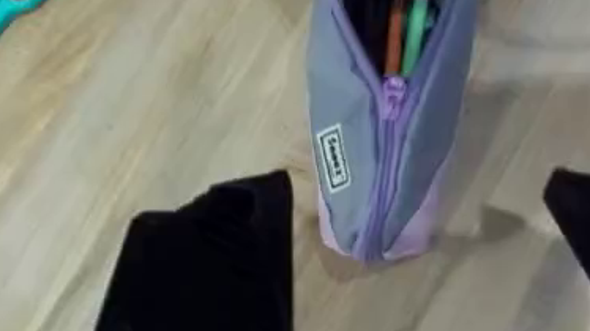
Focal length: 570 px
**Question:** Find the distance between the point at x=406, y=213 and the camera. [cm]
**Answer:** Depth: 34.6 centimetres.

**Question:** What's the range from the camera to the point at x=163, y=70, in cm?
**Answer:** That's 44.7 centimetres.

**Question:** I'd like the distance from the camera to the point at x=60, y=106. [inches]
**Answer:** The camera is 18.0 inches from the point at x=60, y=106.

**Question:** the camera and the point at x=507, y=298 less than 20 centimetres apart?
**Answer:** No.

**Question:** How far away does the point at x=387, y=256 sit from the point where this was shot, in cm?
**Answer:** Estimated at 37.2 centimetres.

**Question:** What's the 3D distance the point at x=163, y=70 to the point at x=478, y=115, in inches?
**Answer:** It's about 9.4 inches.

